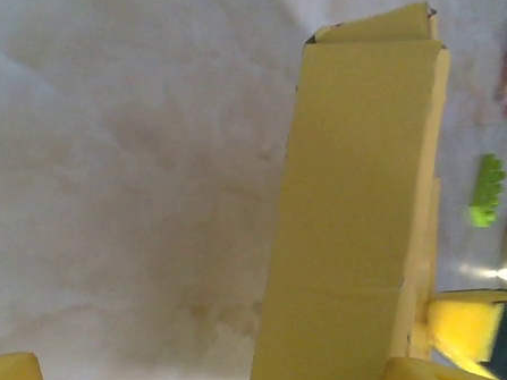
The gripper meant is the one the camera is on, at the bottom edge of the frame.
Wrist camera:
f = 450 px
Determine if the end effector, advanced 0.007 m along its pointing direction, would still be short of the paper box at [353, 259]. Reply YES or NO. YES
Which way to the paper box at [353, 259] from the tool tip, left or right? Right
